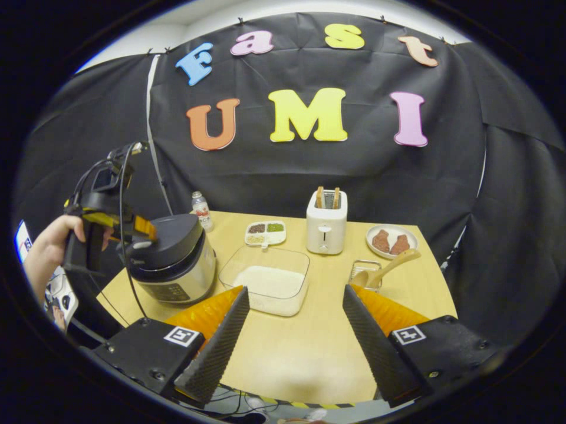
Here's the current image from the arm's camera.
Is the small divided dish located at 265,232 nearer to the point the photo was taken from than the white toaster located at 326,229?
No.
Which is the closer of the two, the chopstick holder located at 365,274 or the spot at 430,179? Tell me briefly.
The chopstick holder located at 365,274 is in front.
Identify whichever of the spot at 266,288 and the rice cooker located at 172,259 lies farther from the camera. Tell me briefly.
The spot at 266,288 is deeper.
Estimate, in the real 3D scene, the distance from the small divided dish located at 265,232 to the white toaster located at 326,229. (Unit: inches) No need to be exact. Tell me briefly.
Somewhere around 11 inches.
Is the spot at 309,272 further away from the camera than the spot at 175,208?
No.
